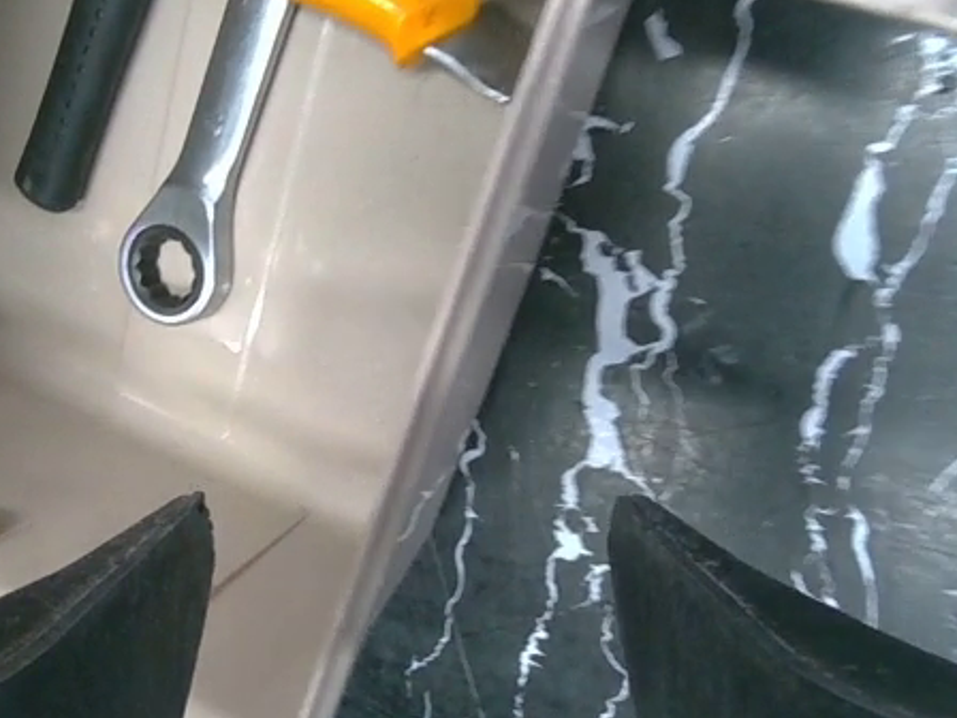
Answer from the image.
Q: In gripper-forward terms, how far away is the ratchet wrench located at 206,150 from the tips (centimeters)? Reply in plain English.
A: About 13.3 centimeters, forward only.
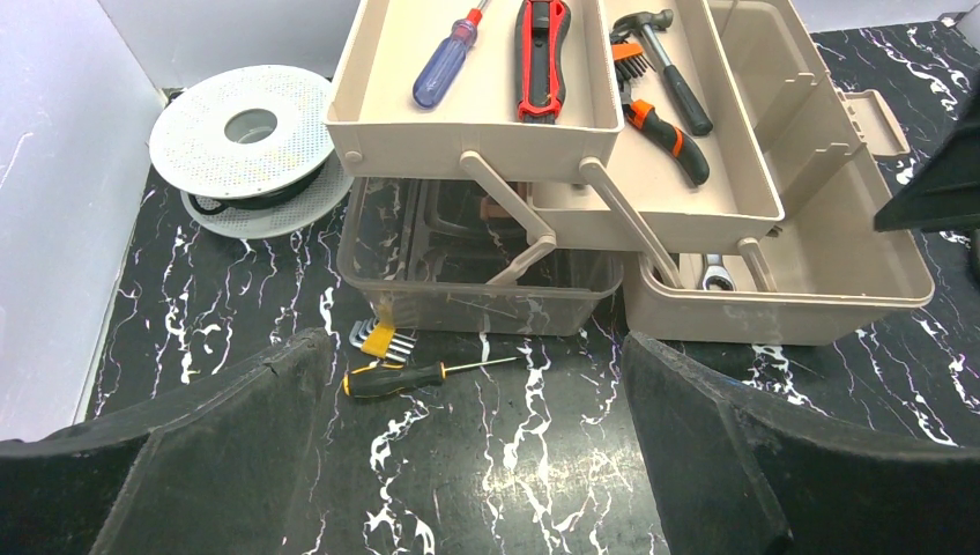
Q: In gripper-forward terms, how far away is the small screwdriver located at 399,377 from the tips (centimeters)? Reply in plain English.
A: About 12.6 centimeters, forward only.
